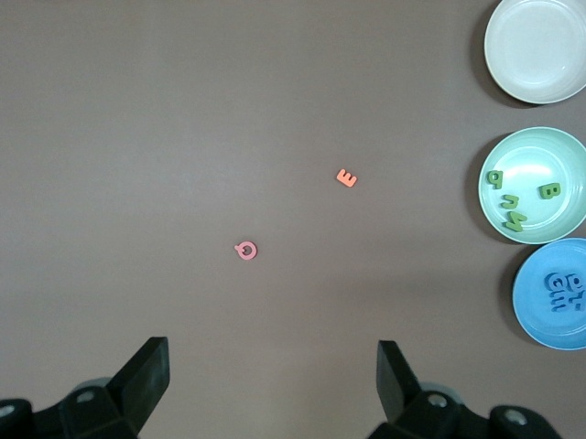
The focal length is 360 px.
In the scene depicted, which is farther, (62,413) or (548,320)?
(548,320)

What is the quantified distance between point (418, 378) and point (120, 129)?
27.65 inches

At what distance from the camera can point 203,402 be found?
2.164ft

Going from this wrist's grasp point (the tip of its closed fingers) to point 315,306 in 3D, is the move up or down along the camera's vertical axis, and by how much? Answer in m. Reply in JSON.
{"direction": "down", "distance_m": 0.089}

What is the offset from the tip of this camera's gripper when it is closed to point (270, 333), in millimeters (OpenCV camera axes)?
(-36, 139, 483)

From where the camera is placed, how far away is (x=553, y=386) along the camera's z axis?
0.642m

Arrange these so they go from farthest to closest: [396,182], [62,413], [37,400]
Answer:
[37,400], [396,182], [62,413]

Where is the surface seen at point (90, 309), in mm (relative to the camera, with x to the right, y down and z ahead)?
(-380, 159, 651)

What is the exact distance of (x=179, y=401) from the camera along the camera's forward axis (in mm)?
661

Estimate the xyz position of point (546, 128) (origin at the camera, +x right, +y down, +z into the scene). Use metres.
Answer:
(0.416, -0.158, 0.584)

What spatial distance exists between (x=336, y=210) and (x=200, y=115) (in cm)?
29.3

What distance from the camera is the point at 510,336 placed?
63.8cm

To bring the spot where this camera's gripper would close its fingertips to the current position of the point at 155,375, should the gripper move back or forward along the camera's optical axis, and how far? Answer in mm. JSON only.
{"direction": "back", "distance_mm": 29}

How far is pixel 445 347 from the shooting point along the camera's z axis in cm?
64.2

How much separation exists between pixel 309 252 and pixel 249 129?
24.2 centimetres

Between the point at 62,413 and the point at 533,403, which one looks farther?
the point at 533,403

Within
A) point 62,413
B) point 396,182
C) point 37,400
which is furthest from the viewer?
point 37,400

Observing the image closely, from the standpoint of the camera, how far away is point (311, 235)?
2.077 feet

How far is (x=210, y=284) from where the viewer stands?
0.643 m

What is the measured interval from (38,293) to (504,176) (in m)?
0.867

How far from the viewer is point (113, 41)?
616 mm

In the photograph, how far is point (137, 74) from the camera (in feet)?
2.032

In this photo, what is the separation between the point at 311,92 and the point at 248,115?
0.117 meters

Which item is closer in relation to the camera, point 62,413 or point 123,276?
point 62,413

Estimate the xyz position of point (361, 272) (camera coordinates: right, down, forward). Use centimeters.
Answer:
(11.7, 8.7, 63.6)

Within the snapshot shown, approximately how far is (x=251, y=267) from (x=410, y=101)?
405mm

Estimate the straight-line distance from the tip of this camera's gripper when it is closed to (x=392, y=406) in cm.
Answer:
5.9
